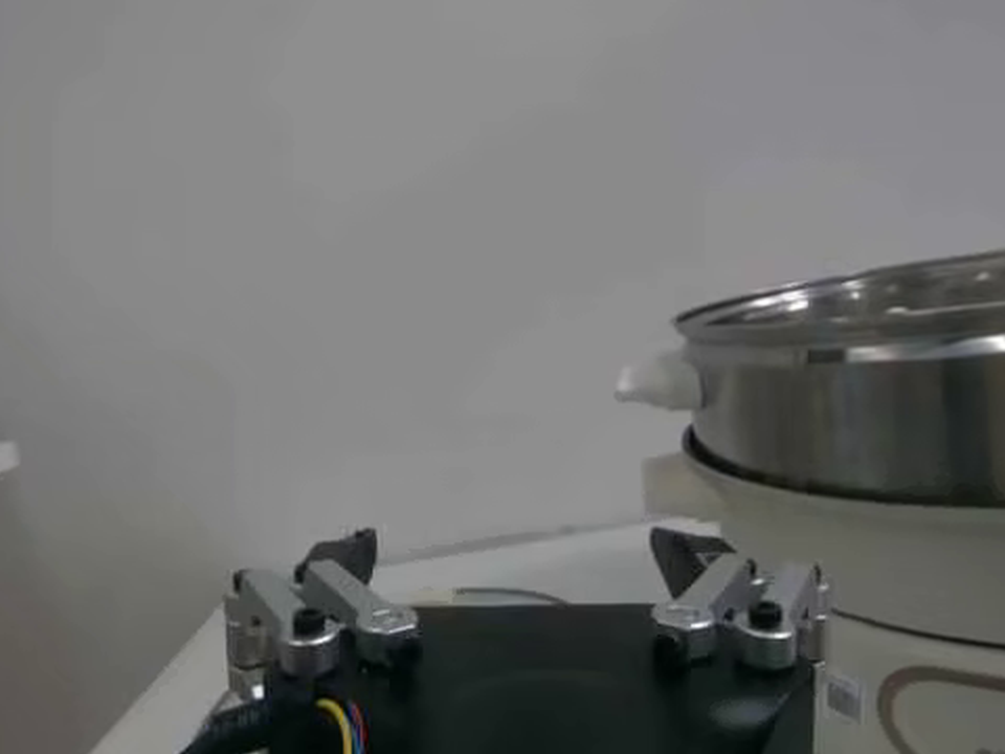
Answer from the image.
The small white handle near (658,380) lies at roughly 36.1 centimetres from the camera.
Relative to the camera, the steamer near (924,386) sits at a depth of 24.9 centimetres.
In reality, the small white handle near (658,380) is 4.2 centimetres wide.
